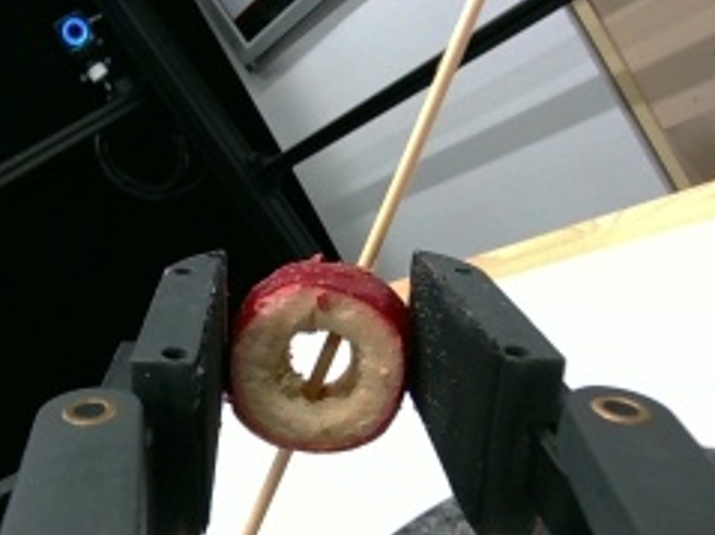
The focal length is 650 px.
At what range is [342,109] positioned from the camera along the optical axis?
1.776 meters

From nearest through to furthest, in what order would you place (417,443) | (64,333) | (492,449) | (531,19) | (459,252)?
(492,449) → (417,443) → (531,19) → (64,333) → (459,252)

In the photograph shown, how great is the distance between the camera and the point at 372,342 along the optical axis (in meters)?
0.103

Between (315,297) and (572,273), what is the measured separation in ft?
1.121

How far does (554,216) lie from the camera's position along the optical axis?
1714 millimetres

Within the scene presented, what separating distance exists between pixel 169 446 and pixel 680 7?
1636 millimetres

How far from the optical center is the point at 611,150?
5.230 feet

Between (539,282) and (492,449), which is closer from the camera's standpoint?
(492,449)

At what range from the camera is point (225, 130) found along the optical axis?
166.0 centimetres

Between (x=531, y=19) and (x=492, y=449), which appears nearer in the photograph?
(x=492, y=449)

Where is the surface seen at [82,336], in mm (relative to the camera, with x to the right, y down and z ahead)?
(-616, 154, 1382)

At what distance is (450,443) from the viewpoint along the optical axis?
0.300 ft

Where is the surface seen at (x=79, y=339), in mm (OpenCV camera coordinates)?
(-621, 161, 1377)

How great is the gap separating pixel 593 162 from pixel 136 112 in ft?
3.677

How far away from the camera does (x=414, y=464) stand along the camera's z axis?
1.087 feet

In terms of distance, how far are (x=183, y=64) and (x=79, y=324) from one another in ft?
2.310

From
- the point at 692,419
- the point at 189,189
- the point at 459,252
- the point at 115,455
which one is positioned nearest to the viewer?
the point at 115,455

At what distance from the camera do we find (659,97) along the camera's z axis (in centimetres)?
154.9

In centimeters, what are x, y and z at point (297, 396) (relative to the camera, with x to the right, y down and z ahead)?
(-1.0, 2.1, 10.6)

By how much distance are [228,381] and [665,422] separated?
6.3cm

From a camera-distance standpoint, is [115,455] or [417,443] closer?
[115,455]

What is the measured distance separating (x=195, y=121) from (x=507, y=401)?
162.8cm

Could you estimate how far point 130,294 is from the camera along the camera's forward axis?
1.499m
